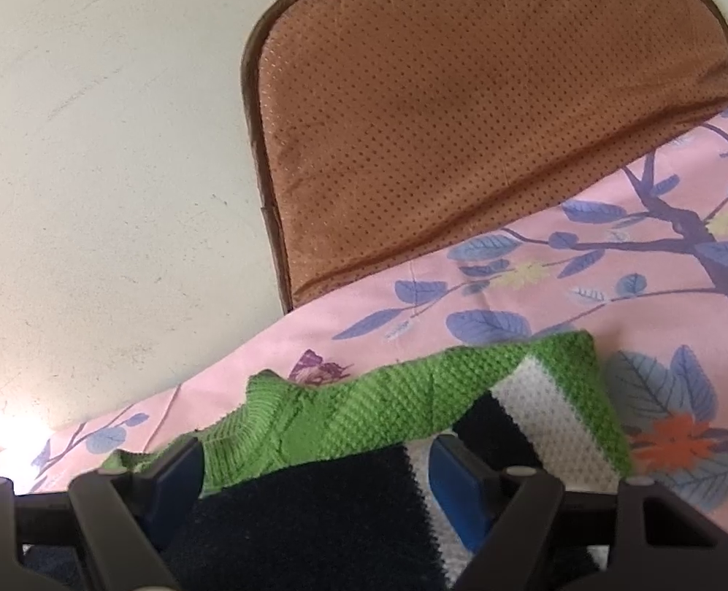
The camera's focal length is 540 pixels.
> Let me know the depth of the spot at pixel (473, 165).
13.7 inches.
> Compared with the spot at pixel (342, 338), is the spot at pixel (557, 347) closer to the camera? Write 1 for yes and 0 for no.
1
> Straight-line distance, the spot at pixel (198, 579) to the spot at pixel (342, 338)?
They're about 7.2 inches apart.
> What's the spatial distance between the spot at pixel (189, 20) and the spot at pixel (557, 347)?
Estimated: 11.7 inches.
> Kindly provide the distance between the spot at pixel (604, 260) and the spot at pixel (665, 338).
~3.2 inches
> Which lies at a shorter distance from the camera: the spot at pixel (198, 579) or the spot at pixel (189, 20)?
That would be the spot at pixel (198, 579).
